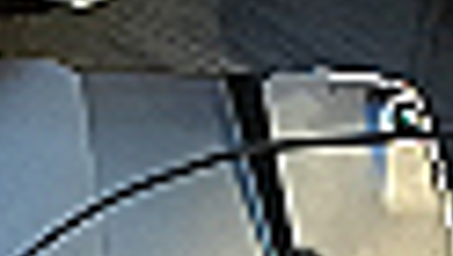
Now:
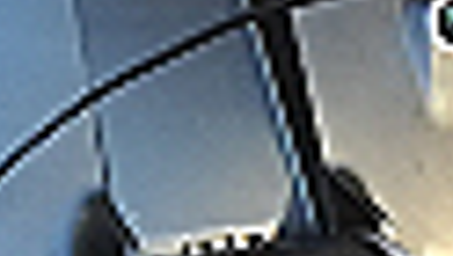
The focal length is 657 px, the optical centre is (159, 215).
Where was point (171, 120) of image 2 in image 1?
[163, 205]
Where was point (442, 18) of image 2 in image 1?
[396, 116]
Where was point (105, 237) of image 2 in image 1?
out of view
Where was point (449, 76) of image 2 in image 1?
[401, 169]
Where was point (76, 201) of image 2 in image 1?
out of view
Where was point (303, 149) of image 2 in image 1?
[275, 231]
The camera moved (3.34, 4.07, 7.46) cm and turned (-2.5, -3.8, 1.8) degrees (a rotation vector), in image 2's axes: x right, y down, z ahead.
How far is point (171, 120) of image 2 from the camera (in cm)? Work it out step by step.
Match in image 1: (163, 205)
Lens distortion: small
With the camera's turn undone = (163, 205) rotated by (2.5, 3.8, -1.8) degrees = (206, 175)
Disparity in y = 175 − 120 = 55 px
Pixels from centre = 175 − 215 = -40 px
Depth = (focal length × move down − pixels from centre × move ahead) ÷ disparity = (657 × 4.07 − (-40) × 7.46) ÷ 55 = (2673.99 − (-298.4)) ÷ 55 = 2972.39 ÷ 55 = 54.0 cm
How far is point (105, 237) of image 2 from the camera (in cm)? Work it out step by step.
Match in image 1: out of view, so can't triangulate
Estimated depth ≈ 44.8 cm
